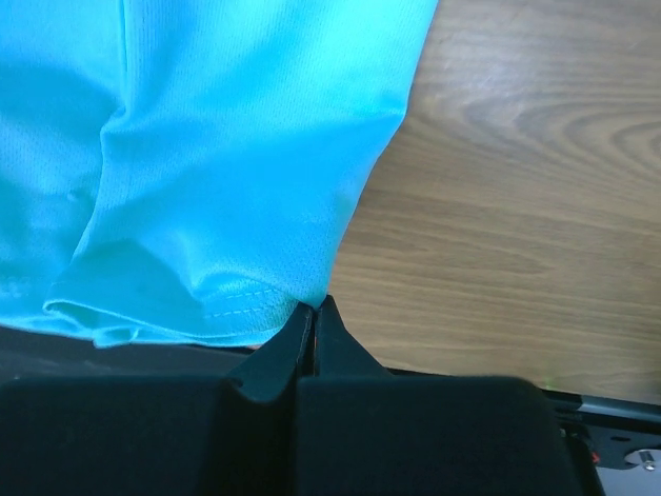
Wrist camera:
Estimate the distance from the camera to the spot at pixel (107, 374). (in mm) The spot at pixel (107, 374) lies at roughly 317 millimeters from the camera.
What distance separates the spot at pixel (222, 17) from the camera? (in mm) From where the picture was taken, the spot at pixel (222, 17) is about 138 millimeters away.
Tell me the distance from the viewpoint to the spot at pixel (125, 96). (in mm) Looking through the camera, the spot at pixel (125, 96) is about 150 millimeters away.
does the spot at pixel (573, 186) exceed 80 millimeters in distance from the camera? Yes.
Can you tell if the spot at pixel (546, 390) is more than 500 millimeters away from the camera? No.
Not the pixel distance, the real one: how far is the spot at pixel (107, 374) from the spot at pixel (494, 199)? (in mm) A string stretched from the spot at pixel (107, 374) to the spot at pixel (494, 199) would measure 303 millimeters.
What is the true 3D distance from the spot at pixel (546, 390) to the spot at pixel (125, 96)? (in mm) A string stretched from the spot at pixel (546, 390) to the spot at pixel (125, 96) would measure 319 millimeters.
